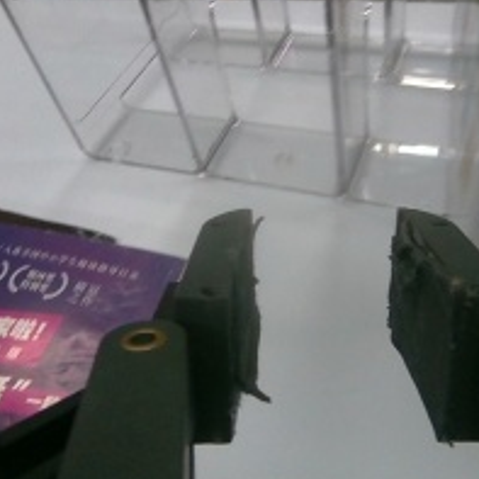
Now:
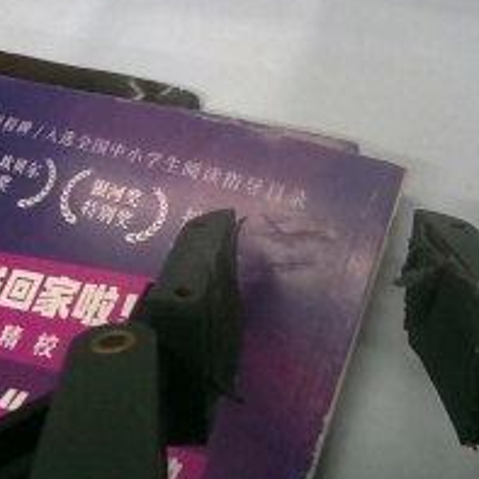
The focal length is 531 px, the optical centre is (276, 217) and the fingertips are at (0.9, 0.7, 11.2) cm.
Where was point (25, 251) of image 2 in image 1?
out of view
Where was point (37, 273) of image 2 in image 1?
out of view
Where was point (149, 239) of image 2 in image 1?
[55, 298]
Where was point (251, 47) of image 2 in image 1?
[150, 215]
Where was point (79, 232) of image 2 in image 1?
[18, 296]
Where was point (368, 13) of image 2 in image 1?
[213, 201]
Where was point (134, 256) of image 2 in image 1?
[49, 306]
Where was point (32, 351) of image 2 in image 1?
out of view
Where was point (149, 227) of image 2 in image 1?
[56, 292]
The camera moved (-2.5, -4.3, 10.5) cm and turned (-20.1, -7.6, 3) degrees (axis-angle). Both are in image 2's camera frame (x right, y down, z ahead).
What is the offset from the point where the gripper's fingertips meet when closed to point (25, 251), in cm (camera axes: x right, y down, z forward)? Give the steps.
In image 1: out of view, so can't triangulate
Estimated depth ≈ 12.8 cm
Right of the camera = (x - centre x) * depth / focal length = (25 - 276) * 12.8 / 531 = -6.1 cm
Down from the camera = (y - centre y) * depth / focal length = (251 - 217) * 12.8 / 531 = 0.8 cm
Offset = (right, down, depth) - fingertips = (-6.1, 0.8, 12.8) - (0.9, 0.7, 11.2) = (-7.0, 0.1, 1.6) cm
Between the fingers? no
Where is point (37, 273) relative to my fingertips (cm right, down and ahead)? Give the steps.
In image 1: out of view, so can't triangulate
Estimated depth ≈ 12.5 cm
Right of the camera = (x - centre x) * depth / focal length = (37 - 276) * 12.5 / 531 = -5.6 cm
Down from the camera = (y - centre y) * depth / focal length = (273 - 217) * 12.5 / 531 = 1.3 cm
Offset = (right, down, depth) - fingertips = (-5.6, 1.3, 12.5) - (0.9, 0.7, 11.2) = (-6.5, 0.6, 1.3) cm
Between the fingers? no
